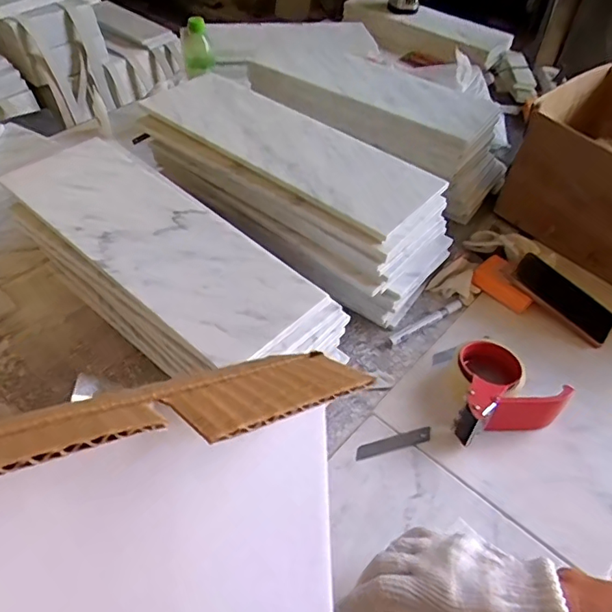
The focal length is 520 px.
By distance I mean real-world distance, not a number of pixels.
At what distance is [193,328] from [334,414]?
236mm

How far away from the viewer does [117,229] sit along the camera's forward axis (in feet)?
2.102

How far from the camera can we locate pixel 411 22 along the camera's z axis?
1.534 m

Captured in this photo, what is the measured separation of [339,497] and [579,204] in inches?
22.17

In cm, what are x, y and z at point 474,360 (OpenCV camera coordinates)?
(22.2, 7.1, 67.9)

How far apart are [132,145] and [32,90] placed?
118.0cm

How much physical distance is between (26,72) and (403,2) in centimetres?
137.4

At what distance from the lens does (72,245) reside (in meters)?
0.626

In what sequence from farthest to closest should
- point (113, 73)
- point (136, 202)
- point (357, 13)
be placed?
point (113, 73), point (357, 13), point (136, 202)

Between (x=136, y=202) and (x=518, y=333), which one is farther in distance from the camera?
(x=518, y=333)

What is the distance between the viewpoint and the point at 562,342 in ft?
2.504

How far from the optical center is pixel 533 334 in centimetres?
78.0

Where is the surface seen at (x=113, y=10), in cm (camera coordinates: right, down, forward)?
(-90.3, -138.4, 241.7)

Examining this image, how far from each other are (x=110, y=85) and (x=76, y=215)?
1728mm

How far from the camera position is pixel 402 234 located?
65.6cm

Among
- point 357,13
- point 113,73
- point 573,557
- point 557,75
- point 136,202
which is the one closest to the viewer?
point 573,557

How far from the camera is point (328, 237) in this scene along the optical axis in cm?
68.2

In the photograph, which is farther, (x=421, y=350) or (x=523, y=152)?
(x=523, y=152)

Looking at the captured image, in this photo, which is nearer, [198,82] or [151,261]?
[151,261]

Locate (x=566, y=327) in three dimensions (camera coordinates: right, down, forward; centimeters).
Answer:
(38.3, 3.2, 75.7)

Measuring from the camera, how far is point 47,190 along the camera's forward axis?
2.267 ft

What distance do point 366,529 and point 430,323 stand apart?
0.322 meters

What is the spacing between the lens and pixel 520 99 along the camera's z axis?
4.200 ft
